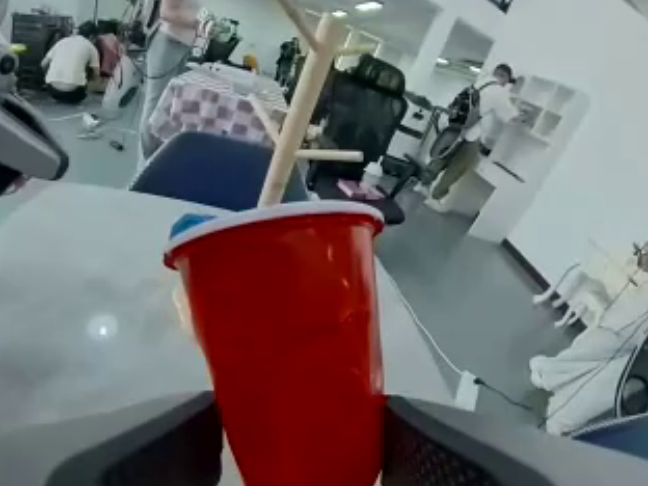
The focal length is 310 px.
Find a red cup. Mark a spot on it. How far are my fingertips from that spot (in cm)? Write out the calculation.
Where the fingertips would meet: pixel (287, 391), depth ≈ 10.7 cm
Red cup: pixel (289, 424), depth ≈ 8.0 cm
Forward = object depth - fingertip depth = 8.0 - 10.7 = -2.7 cm
Right of the fingertips ≈ 0.2 cm
Down from the fingertips ≈ -0.3 cm
Total distance = √(forward² + right² + down²) = √((-2.7)² + 0.2² + (-0.3)²) = 2.7 cm
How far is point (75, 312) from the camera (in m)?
0.303
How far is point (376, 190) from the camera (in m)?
1.797
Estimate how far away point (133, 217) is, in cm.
47.3
